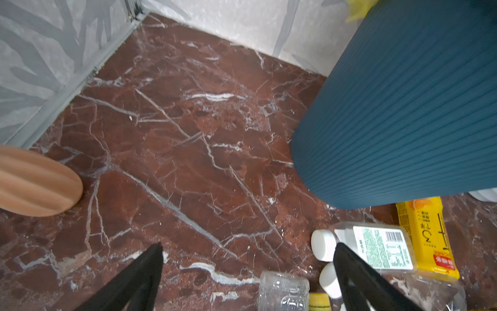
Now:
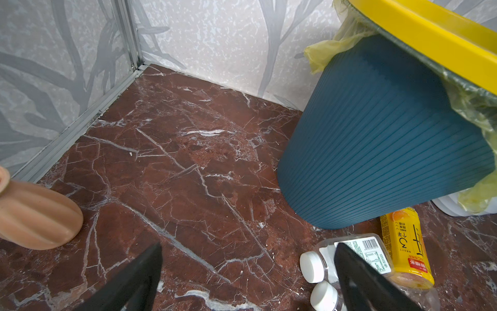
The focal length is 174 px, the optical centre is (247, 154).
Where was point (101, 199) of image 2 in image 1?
[100, 166]
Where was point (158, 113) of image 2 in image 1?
[160, 72]
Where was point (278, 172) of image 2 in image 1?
[292, 145]
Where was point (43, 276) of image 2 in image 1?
[47, 242]
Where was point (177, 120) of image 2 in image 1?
[181, 81]
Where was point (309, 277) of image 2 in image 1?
[320, 255]
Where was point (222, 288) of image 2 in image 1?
[228, 262]
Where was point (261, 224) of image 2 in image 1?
[271, 199]
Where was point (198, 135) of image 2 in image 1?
[205, 100]
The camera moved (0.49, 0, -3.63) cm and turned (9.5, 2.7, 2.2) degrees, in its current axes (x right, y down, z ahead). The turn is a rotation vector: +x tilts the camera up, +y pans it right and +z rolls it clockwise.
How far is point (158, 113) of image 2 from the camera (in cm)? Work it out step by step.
Match in image 1: (160, 72)
Lens distortion: small
Without the rotation = (160, 72) rotated by (-9.5, -2.7, -2.2) degrees = (153, 107)
Shift in y = 107 - 113 = -6 px, too small to triangulate
Depth ≈ 41.0 cm
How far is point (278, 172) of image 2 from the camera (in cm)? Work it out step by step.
Match in image 1: (292, 145)
Lens distortion: small
Without the rotation = (292, 145) rotated by (-9.5, -2.7, -2.2) degrees = (284, 172)
Shift in x = 284 - 278 = 6 px, too small to triangulate
Depth ≈ 38.2 cm
